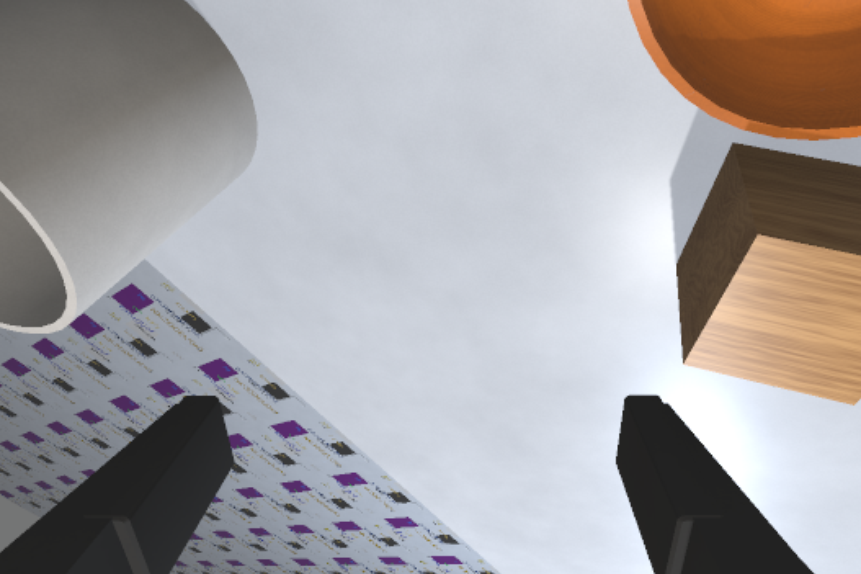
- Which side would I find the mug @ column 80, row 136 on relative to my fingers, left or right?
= left
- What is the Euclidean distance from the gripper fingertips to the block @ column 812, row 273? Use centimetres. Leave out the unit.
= 10.9
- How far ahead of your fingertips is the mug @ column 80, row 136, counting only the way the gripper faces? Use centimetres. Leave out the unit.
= 6.6
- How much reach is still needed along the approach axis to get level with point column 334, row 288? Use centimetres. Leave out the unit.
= 16.1
